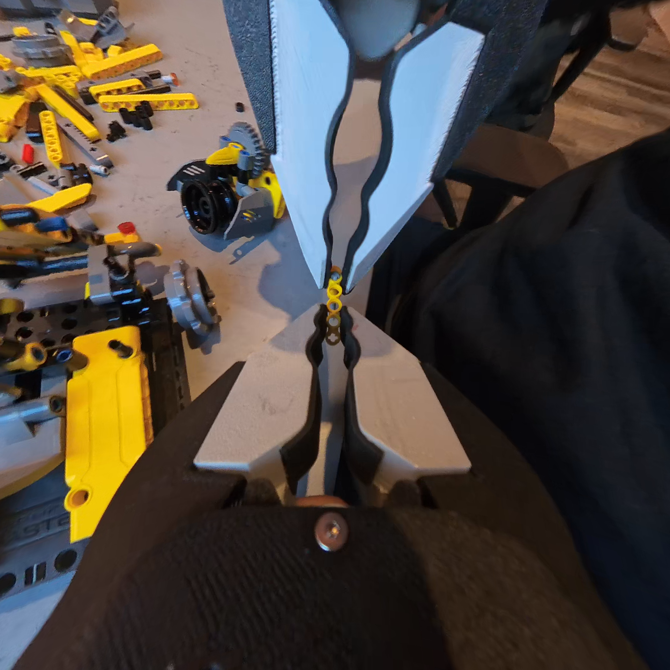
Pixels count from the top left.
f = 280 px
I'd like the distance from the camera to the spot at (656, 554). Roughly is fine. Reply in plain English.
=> Looks like 10 cm.
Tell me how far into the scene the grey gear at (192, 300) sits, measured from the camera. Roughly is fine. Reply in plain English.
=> Approximately 13 cm.
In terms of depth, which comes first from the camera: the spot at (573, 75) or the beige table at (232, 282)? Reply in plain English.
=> The beige table at (232, 282) is in front.
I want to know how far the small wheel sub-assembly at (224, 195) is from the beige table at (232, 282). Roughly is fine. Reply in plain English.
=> Close to 5 cm.
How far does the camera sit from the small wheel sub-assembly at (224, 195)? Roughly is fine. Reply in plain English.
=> Roughly 17 cm from the viewpoint.
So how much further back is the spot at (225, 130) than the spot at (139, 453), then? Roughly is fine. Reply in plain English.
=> 14 cm behind.
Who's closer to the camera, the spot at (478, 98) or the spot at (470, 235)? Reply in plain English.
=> The spot at (478, 98) is the nearer one.
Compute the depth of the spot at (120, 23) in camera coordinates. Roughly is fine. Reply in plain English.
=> Roughly 25 cm from the viewpoint.
